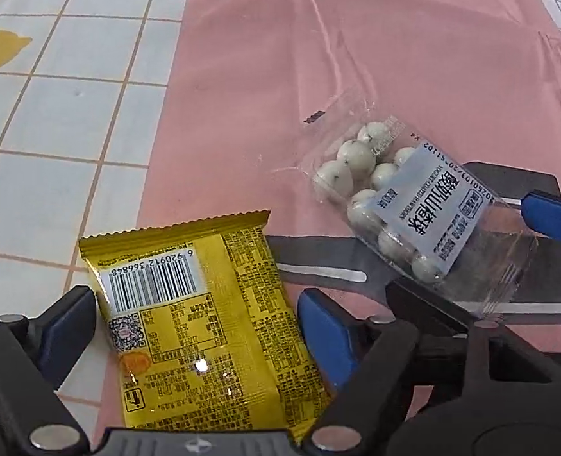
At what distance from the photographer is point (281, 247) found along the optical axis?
18.0 cm

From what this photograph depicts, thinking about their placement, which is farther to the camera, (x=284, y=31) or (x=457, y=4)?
(x=457, y=4)

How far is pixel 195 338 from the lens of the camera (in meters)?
0.141

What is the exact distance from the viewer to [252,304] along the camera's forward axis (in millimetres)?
150

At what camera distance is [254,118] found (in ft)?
0.684

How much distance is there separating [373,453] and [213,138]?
15.8cm

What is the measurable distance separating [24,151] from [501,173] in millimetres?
225

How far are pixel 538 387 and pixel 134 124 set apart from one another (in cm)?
18.0

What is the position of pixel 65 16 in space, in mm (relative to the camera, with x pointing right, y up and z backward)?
(-115, 116, -223)

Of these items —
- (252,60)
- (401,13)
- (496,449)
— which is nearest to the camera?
(496,449)

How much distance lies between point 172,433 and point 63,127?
16.5 cm

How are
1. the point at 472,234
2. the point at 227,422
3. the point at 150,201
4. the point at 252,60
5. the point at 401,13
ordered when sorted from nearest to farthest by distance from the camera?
the point at 227,422, the point at 150,201, the point at 472,234, the point at 252,60, the point at 401,13

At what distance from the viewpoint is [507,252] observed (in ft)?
0.654

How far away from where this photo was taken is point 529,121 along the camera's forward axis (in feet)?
0.810

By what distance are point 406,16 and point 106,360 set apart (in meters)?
0.256

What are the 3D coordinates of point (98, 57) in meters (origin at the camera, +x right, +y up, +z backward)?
(-0.088, 0.084, -0.211)

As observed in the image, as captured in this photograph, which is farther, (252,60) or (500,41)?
(500,41)

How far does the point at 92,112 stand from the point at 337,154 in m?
0.109

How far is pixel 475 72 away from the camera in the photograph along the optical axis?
0.257m

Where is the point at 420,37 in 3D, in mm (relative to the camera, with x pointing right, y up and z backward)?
(88, 111, -264)

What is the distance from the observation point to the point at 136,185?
0.595 feet

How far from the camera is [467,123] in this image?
0.234 m

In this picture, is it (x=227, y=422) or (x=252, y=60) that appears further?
(x=252, y=60)
